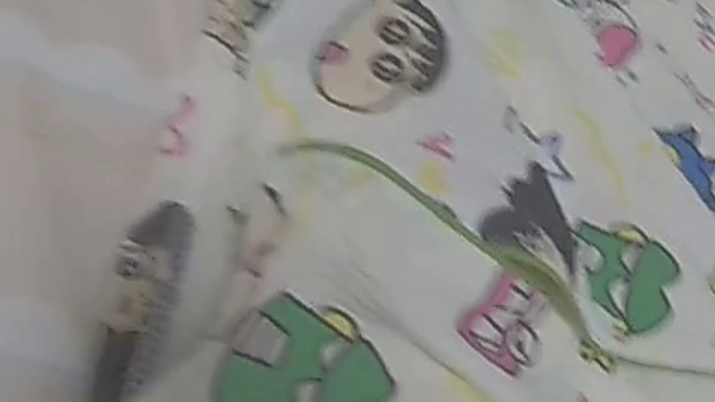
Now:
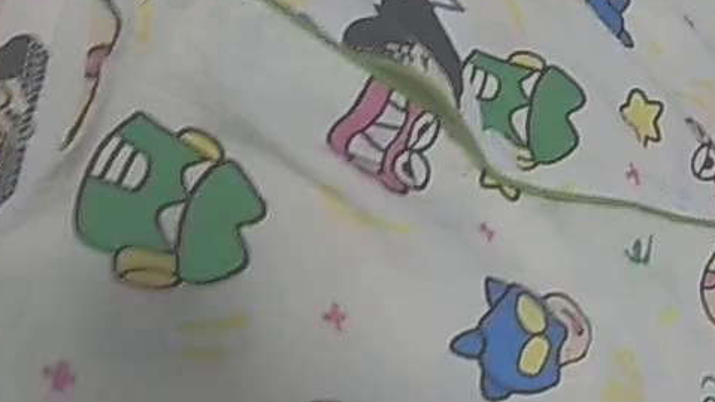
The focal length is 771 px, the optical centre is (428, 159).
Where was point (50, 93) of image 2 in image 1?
[195, 264]
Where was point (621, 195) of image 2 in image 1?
[705, 364]
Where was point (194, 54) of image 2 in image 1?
[345, 245]
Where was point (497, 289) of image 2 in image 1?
out of view
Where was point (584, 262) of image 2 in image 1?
out of view
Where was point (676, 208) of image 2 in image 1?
out of view
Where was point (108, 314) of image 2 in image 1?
out of view
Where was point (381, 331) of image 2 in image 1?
out of view
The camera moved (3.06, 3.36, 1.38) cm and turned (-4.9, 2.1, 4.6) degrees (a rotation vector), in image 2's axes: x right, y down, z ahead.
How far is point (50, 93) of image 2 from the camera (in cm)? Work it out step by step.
Match in image 1: (195, 264)
Lens distortion: too large to triangulate
Estimated depth: about 19.1 cm
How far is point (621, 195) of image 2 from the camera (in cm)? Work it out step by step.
Match in image 1: (705, 364)
Lens distortion: too large to triangulate
Estimated depth: about 27.6 cm
